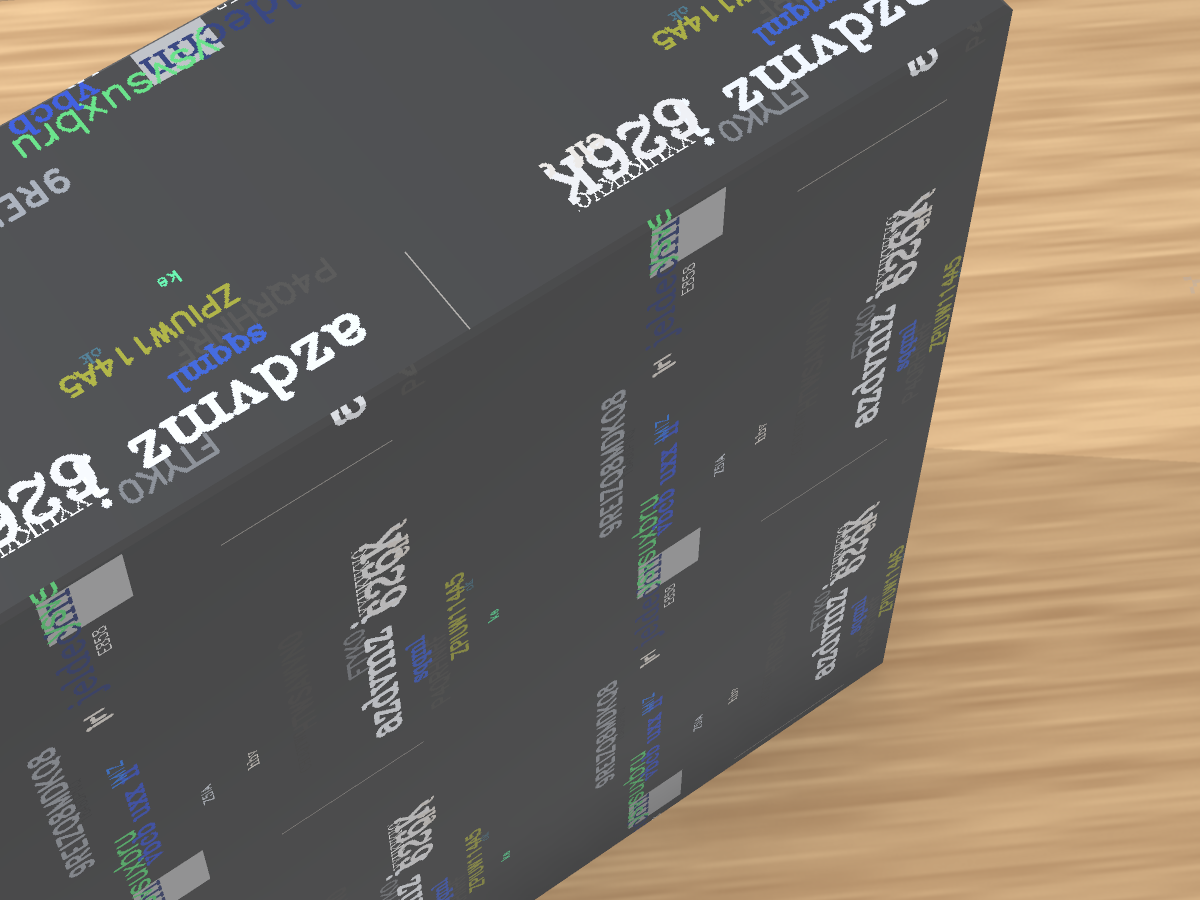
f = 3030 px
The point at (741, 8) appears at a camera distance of 38 centimetres.
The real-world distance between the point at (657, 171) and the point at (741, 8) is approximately 3 centimetres.
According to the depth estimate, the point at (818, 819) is 53 centimetres from the camera.
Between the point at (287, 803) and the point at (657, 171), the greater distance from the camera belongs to the point at (287, 803).
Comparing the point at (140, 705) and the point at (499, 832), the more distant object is the point at (499, 832).
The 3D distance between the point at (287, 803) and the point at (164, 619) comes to 7 centimetres.
